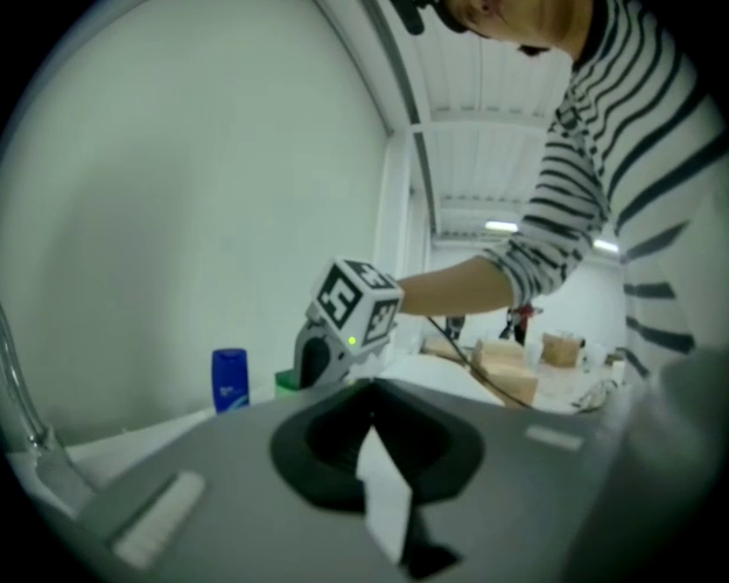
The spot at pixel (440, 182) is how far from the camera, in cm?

234.0

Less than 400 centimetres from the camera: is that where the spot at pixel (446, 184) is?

Yes.

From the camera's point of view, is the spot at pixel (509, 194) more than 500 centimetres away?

No.

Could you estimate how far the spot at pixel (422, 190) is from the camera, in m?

2.180

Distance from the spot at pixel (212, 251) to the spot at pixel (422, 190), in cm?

254.6

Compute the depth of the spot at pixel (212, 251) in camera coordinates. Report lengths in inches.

12.7

